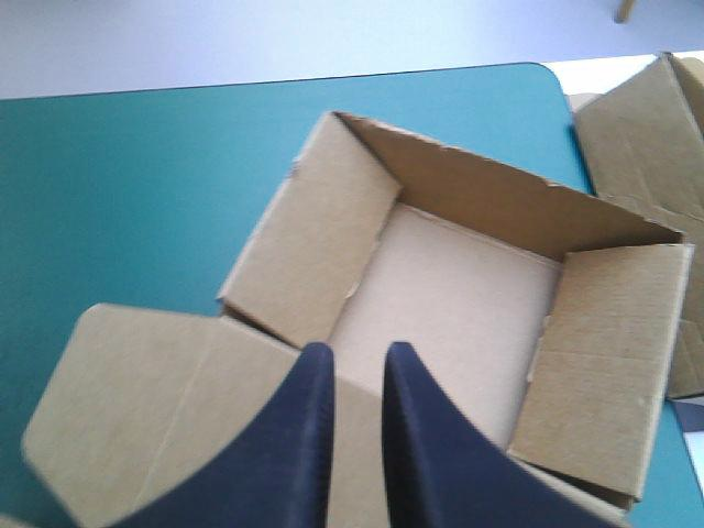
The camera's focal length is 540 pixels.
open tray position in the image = (462, 319)
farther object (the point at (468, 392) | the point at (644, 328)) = The point at (468, 392)
